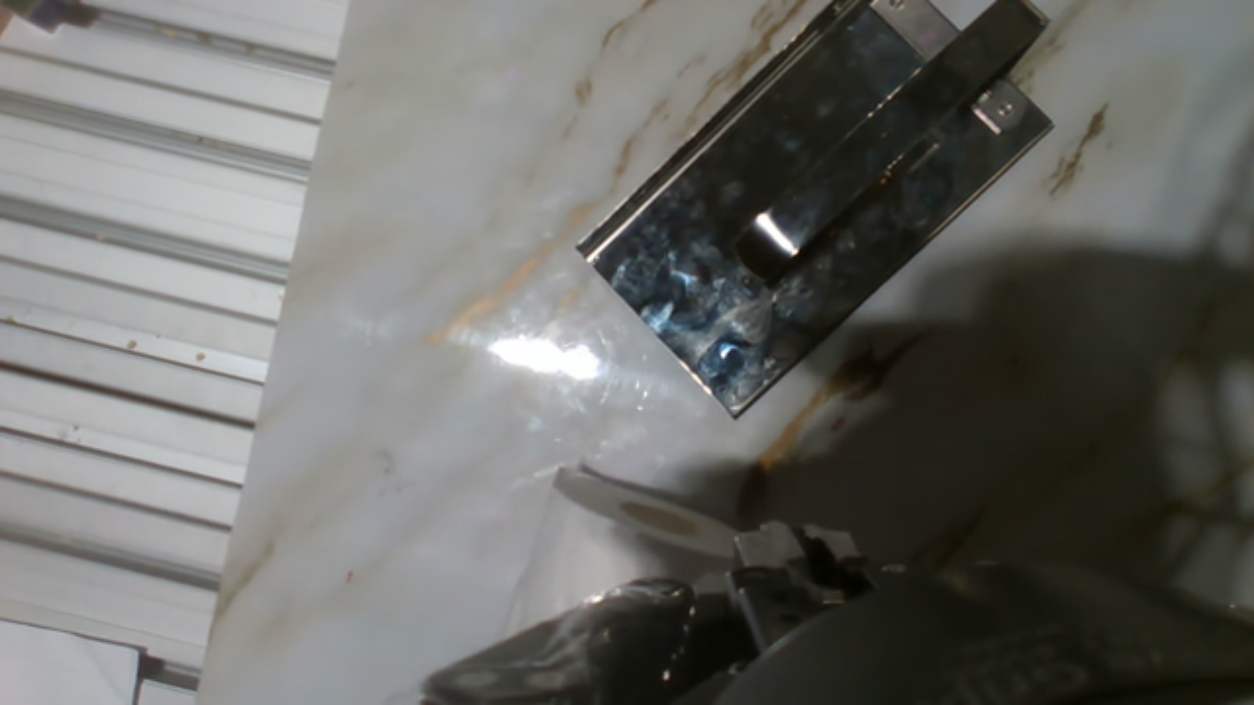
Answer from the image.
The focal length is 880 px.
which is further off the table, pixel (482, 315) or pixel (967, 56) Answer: pixel (967, 56)
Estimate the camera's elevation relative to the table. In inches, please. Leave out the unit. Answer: 15.2
